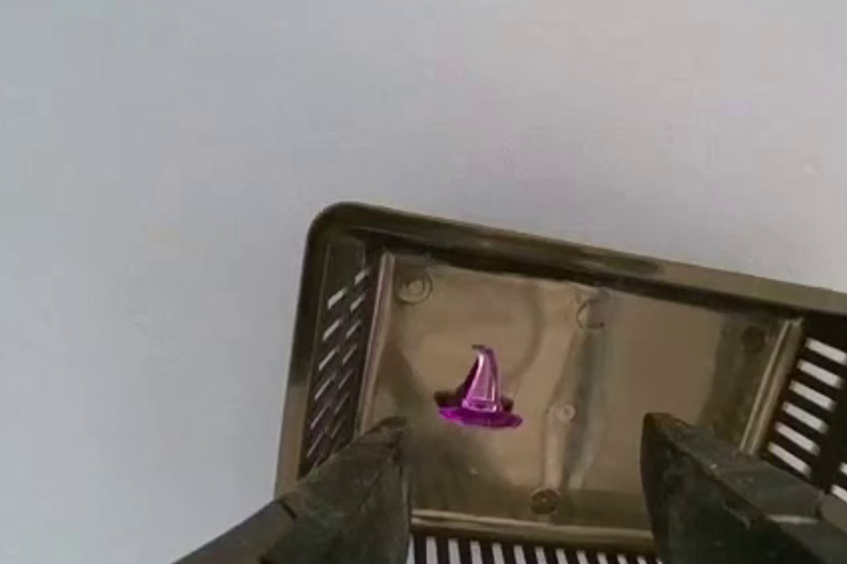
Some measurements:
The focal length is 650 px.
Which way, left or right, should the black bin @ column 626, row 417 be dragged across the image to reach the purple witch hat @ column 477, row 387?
left
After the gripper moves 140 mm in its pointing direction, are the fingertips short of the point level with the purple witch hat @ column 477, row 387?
no
